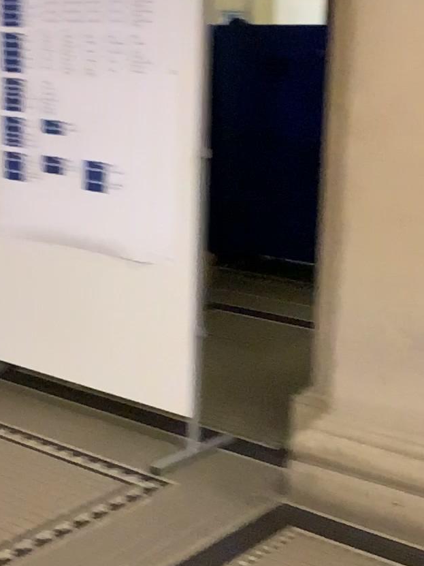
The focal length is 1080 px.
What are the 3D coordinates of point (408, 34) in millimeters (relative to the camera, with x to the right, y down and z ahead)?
(540, -687, 3037)

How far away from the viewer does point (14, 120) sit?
4.10 meters

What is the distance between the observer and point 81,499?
341 cm

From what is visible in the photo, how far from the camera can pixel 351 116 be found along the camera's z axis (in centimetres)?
319

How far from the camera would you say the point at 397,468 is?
3178 mm

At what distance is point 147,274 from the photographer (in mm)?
3775

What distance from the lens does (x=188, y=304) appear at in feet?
12.0

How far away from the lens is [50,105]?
13.0ft

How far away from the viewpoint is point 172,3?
3.48m

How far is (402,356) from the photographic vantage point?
320 cm

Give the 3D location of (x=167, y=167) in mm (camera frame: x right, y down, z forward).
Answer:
(-148, -386, 3619)

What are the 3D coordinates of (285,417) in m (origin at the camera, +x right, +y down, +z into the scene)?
(0.28, 0.51, 4.11)
